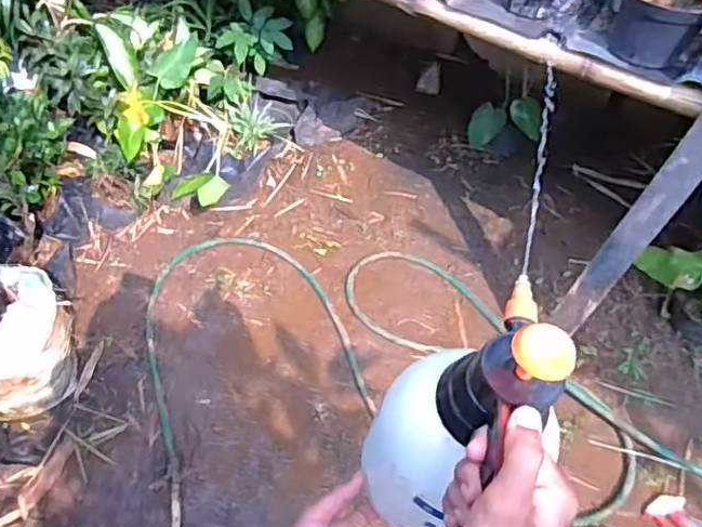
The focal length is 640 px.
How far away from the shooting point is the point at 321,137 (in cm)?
244.0

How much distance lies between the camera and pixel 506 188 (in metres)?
2.342

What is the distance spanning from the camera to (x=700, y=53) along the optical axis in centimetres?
142.9

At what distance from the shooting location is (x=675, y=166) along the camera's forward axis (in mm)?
1396

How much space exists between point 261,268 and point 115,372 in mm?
567

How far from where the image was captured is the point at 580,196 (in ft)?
7.889

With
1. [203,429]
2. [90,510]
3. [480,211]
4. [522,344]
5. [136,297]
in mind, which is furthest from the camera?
[480,211]

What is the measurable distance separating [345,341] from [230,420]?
1.392 feet

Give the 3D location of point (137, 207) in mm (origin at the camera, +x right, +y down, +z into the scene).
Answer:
(-691, -181, 1963)

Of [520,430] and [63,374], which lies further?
[63,374]

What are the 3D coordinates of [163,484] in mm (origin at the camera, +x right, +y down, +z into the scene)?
(-477, 558, 1554)

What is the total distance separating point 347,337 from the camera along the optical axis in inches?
75.71

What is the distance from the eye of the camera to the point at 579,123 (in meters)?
2.600

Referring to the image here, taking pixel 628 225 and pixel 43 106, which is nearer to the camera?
pixel 628 225

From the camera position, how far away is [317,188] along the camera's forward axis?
7.559ft

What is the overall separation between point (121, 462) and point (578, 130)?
2.029 metres

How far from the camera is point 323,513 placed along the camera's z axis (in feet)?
1.864

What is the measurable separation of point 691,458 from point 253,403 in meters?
1.161

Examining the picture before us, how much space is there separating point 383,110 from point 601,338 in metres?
1.202

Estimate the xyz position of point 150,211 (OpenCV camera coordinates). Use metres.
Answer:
(-0.684, -0.176, 2.075)

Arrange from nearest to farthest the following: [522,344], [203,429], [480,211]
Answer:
[522,344] → [203,429] → [480,211]

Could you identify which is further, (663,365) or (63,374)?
(663,365)

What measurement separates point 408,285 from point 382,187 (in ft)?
1.466
